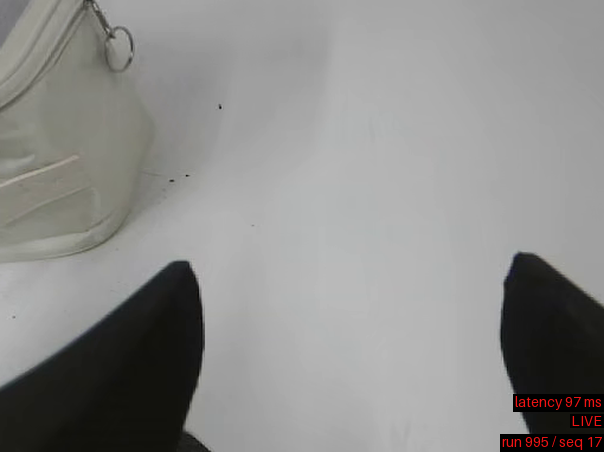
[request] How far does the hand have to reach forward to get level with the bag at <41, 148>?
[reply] roughly 20.1 cm
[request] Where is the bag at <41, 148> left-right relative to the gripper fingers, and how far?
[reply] left: 16.4 cm
